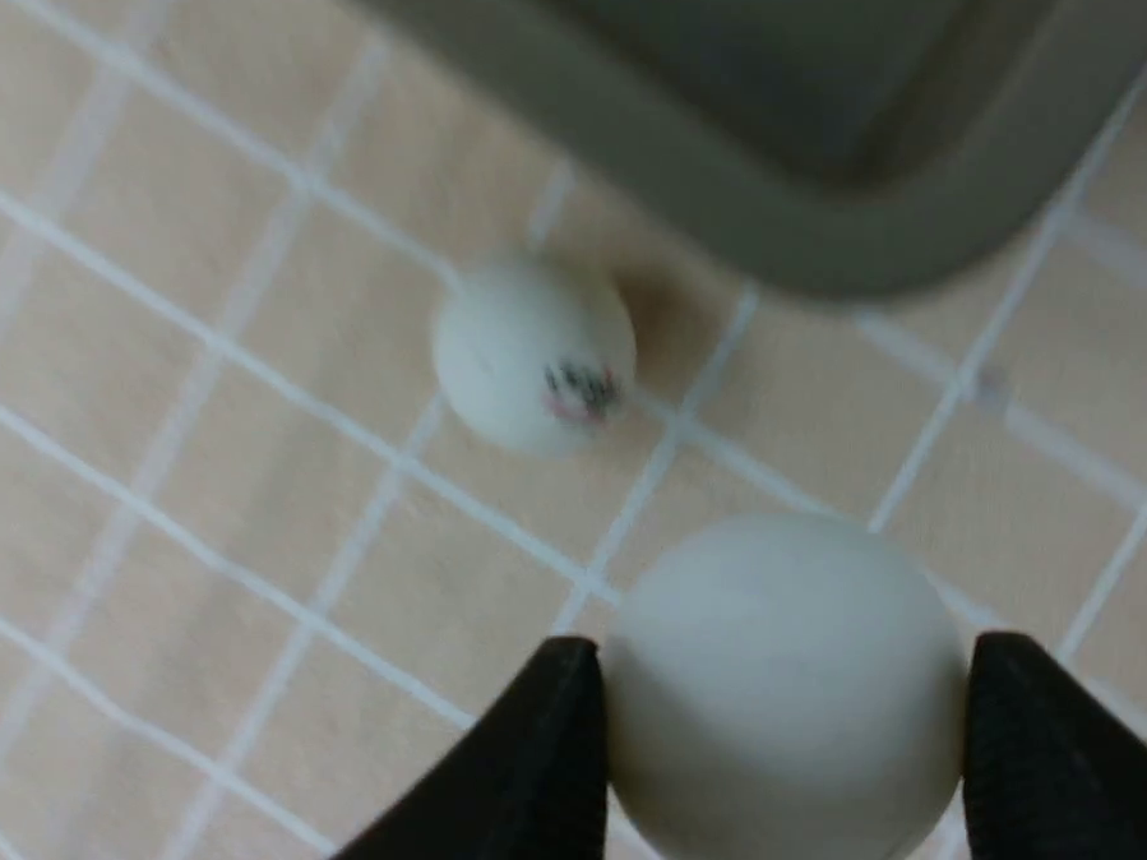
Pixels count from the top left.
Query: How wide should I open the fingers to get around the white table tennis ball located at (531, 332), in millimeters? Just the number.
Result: 38
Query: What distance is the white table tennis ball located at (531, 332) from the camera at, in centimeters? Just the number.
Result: 21
